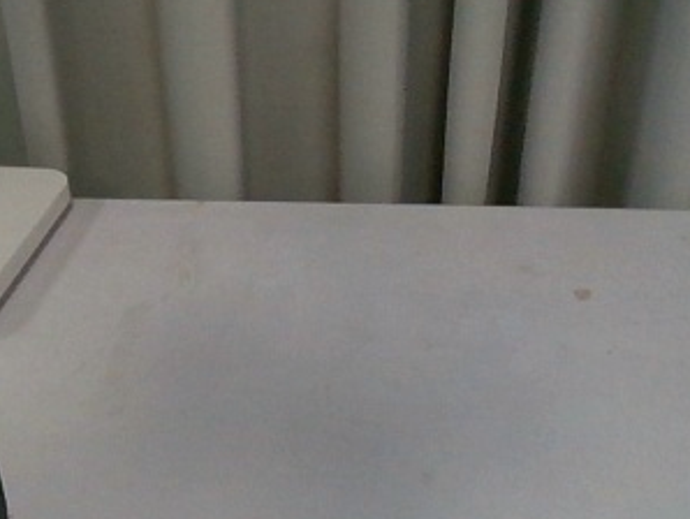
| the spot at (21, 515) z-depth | 32.4 cm |
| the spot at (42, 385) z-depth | 39.0 cm |
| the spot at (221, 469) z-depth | 34.9 cm |
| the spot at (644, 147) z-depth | 54.0 cm |
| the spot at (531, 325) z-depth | 43.9 cm |
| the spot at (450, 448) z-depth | 36.2 cm |
